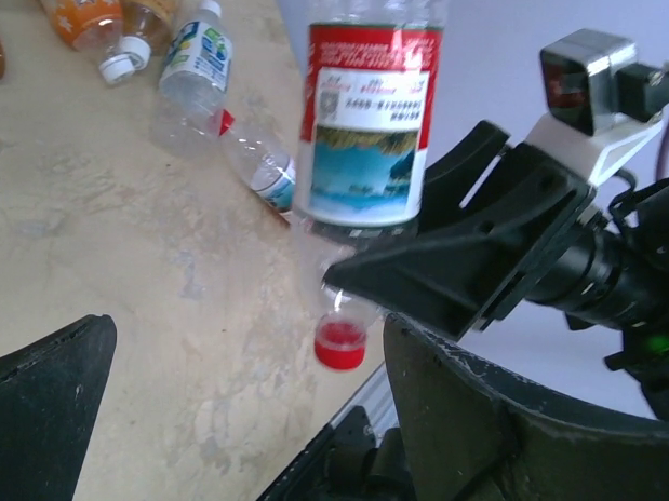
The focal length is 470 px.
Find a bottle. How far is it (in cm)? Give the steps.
Location: (80, 4)
Opposite edges: (63, 39), (121, 8)
Apparent size = √((121 - 63)² + (39 - 8)²) = 66 px
True size ≈ 6.2 cm
Distance from the camera = focal length · true size / apparent size = 470 · 6.2 / 66 = 44.2 cm
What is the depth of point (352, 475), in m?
0.559
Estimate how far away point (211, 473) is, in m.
0.485
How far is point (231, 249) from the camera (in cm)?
56.6
